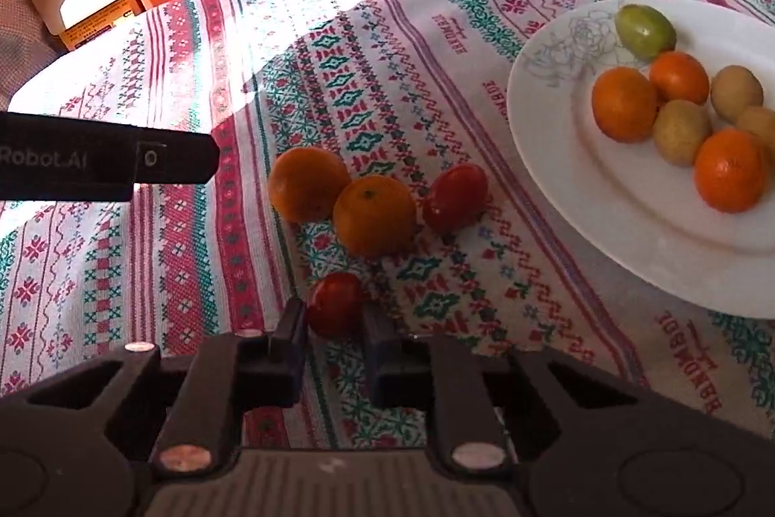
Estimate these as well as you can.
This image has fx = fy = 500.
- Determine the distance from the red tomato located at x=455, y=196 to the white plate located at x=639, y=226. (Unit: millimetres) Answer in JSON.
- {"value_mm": 69}
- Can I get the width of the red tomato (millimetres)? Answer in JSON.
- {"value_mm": 29}
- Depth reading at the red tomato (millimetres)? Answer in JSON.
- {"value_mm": 177}
